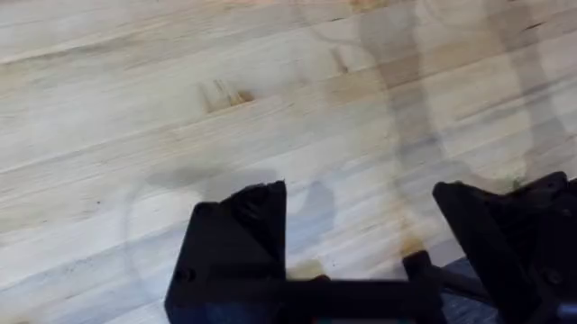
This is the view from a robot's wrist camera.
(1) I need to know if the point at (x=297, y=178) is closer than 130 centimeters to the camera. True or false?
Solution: true
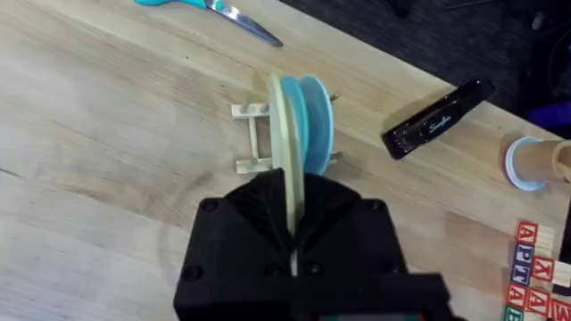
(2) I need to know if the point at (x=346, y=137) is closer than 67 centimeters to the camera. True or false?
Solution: true
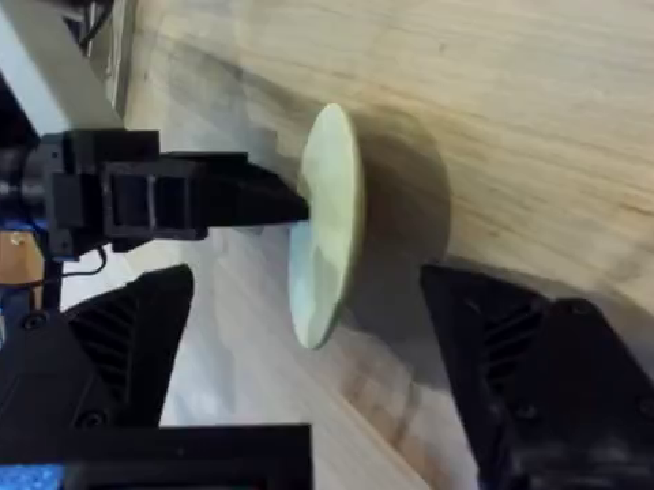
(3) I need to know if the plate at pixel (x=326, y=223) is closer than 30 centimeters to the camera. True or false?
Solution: true
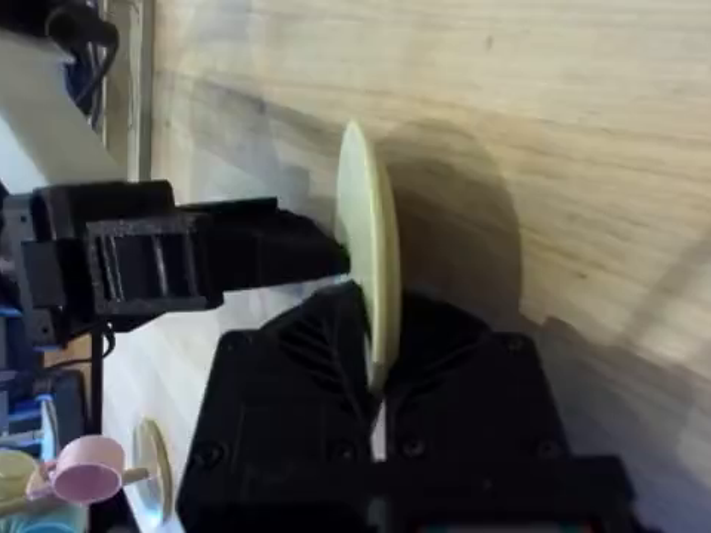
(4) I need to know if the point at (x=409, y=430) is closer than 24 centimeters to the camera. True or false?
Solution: true
